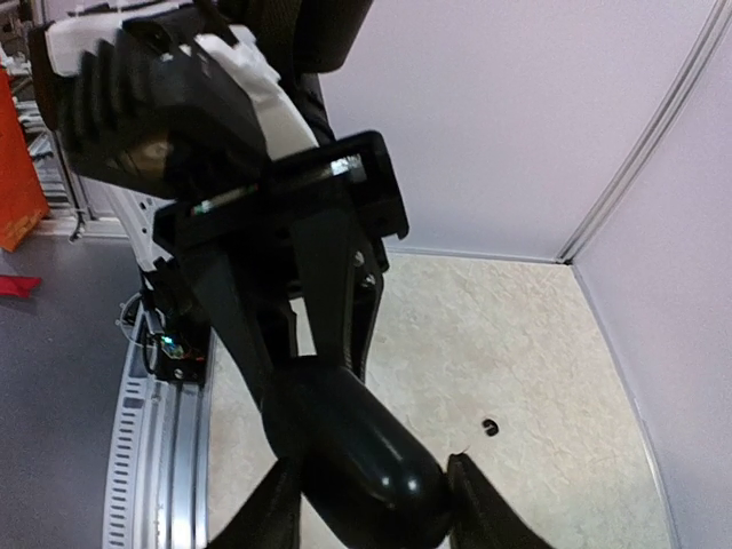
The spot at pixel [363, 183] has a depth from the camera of 15 centimetres.
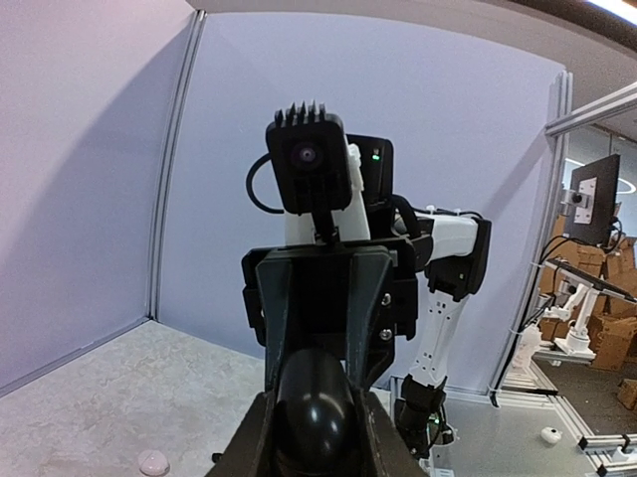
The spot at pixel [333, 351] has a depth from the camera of 18 centimetres.
